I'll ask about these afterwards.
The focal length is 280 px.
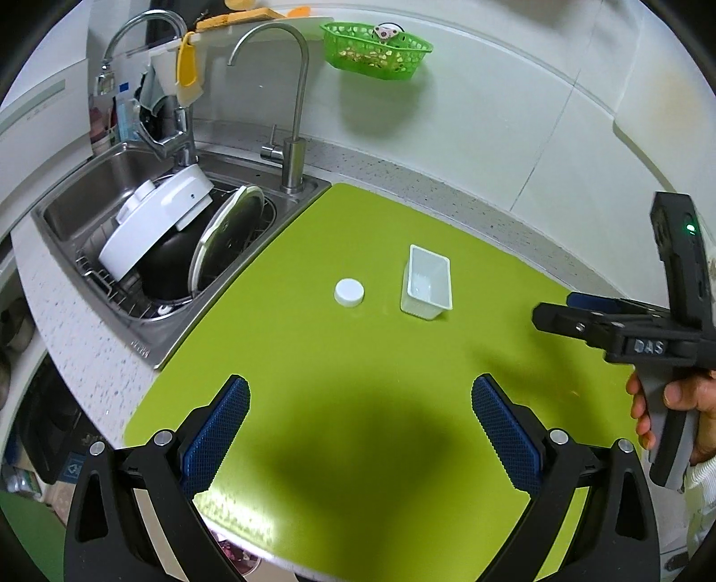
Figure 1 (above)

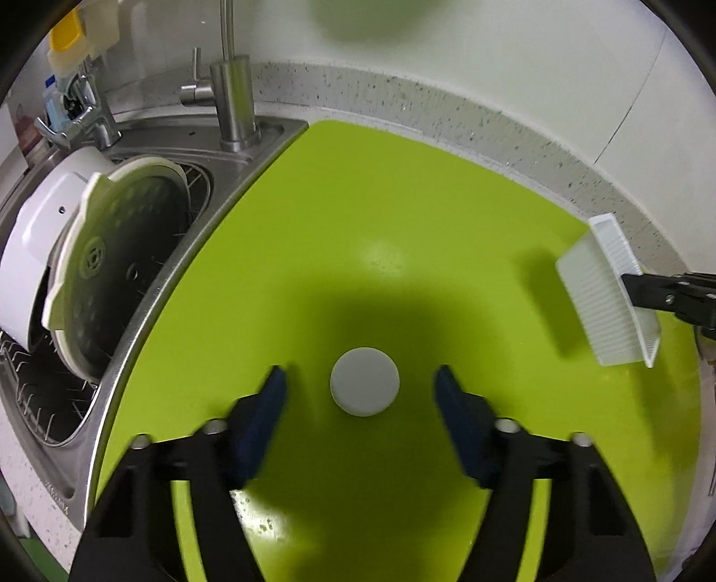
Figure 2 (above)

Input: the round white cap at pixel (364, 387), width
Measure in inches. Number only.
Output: 1.3
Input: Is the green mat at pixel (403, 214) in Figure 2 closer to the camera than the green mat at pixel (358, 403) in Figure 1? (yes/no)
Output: yes
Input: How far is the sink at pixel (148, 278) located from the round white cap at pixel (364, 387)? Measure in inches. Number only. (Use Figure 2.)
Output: 6.6
